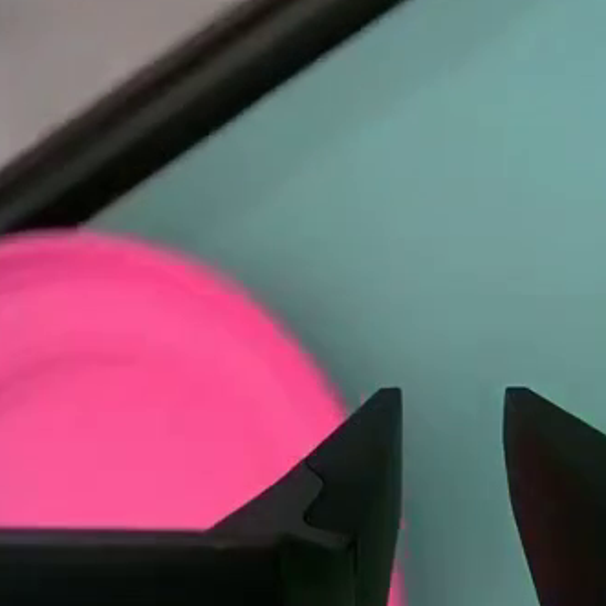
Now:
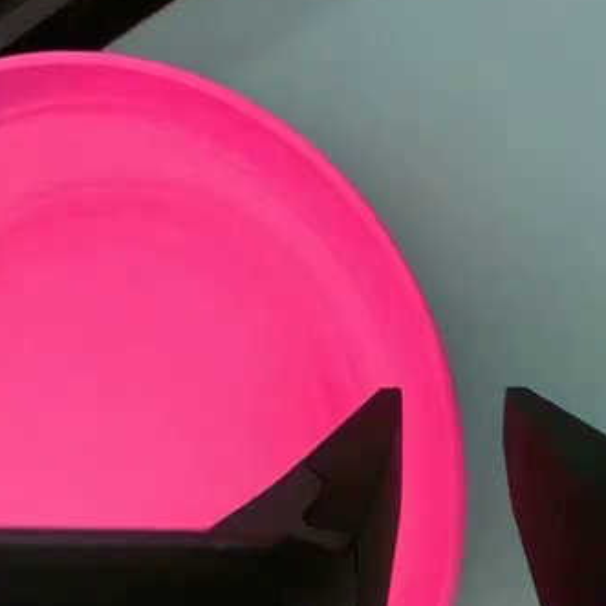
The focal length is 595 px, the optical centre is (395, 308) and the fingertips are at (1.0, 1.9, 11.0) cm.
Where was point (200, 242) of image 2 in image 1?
[176, 382]
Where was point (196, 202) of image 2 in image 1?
[173, 347]
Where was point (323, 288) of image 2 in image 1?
[283, 418]
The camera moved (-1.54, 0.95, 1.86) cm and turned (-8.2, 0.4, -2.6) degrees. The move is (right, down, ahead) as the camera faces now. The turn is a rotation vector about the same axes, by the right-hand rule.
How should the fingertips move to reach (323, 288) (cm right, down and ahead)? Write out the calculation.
Match in image 1: (283, 418)
Lens distortion: small
Corrected for the turn = (283, 418) rotated by (8.2, -0.4, 2.6) degrees = (278, 327)
Shift in x = 278 - 323 = -45 px
Pixels from centre = 278 - 395 = -117 px
Depth = (focal length · move right - pixels from centre · move ahead) / shift = (595 · (-1.54) - (-117) · 1.86) / (-45) = (-916.3 - (-217.62)) / (-45) = -698.68 / (-45) = 15.5 cm
Right of the camera = (x - centre x) · depth / focal length = (323 - 395) · 15.5 / 595 = -1.9 cm
Down from the camera = (y - centre y) · depth / focal length = (288 - 308) · 15.5 / 595 = -0.5 cm
Offset = (right, down, depth) - fingertips = (-1.9, -0.5, 15.5) - (1.0, 1.9, 11.0) = (-2.9, -2.4, 4.5) cm
Between the fingers? no
